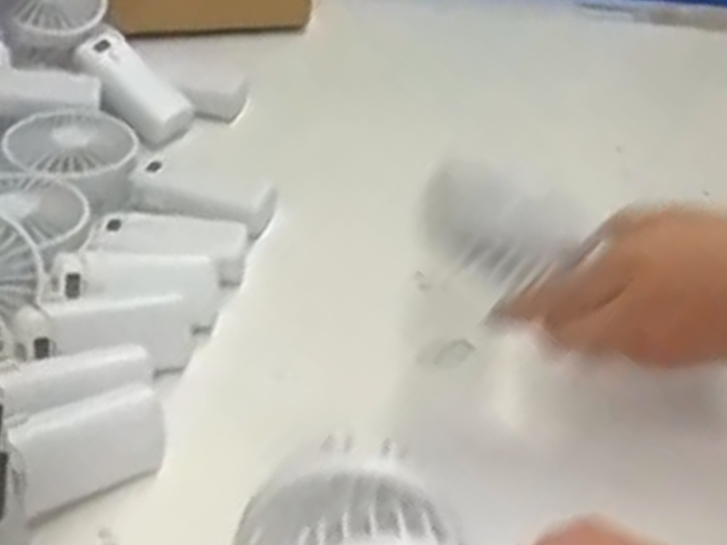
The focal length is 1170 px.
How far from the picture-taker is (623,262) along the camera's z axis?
1.921 ft

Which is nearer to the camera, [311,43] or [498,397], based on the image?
[498,397]

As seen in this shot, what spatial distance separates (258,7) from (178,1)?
2.79 inches

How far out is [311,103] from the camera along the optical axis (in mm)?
1003

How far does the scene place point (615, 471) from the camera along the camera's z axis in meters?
0.632

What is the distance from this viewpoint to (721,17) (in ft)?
3.555

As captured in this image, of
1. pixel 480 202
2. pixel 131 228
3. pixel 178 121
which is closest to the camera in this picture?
pixel 480 202

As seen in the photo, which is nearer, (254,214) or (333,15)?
(254,214)

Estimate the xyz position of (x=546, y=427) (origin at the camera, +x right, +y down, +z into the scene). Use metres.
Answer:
(0.102, 0.086, 0.649)

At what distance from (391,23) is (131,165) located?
1.204ft

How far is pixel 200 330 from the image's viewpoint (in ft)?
2.228

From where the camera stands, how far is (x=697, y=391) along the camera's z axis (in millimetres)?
654

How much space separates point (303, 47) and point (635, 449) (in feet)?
1.752

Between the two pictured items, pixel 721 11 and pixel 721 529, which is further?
pixel 721 11

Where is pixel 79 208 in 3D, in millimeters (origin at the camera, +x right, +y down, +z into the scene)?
(-176, -40, 734)

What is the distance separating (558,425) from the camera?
648 mm

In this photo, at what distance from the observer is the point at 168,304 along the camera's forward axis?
2.149 ft

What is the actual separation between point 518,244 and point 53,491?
25.0 centimetres

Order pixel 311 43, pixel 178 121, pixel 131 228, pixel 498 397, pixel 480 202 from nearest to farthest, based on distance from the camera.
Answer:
pixel 480 202 < pixel 498 397 < pixel 131 228 < pixel 178 121 < pixel 311 43

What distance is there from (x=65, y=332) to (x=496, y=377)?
0.237 meters

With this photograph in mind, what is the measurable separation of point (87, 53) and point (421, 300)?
1.084 feet

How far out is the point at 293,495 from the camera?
1.417ft

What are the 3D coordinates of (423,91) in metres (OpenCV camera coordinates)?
(0.053, -0.160, 1.024)
